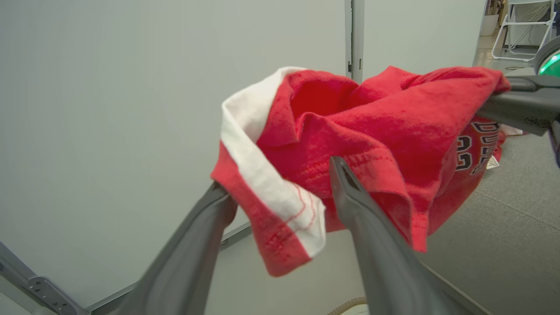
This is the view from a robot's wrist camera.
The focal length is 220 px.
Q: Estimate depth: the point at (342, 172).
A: From the viewpoint of this photo, the point at (342, 172) is 0.091 meters away.
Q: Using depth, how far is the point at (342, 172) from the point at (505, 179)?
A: The 3D distance between the point at (342, 172) and the point at (505, 179) comes to 0.454 meters.
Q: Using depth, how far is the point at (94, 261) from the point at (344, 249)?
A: The distance of the point at (94, 261) from the point at (344, 249) is about 0.675 meters.
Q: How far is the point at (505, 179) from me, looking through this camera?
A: In camera coordinates, the point at (505, 179) has a depth of 0.353 meters.
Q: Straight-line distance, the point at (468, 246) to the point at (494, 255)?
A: Straight-line distance, the point at (468, 246) to the point at (494, 255): 0.038 meters.
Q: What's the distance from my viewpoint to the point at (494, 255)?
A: The picture puts the point at (494, 255) at a depth of 0.334 meters.
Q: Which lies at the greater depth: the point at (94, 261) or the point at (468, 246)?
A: Of the point at (94, 261) and the point at (468, 246), the camera is farther from the point at (94, 261).
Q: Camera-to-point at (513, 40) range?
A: Relative to the camera, the point at (513, 40) sits at a depth of 2.396 meters.
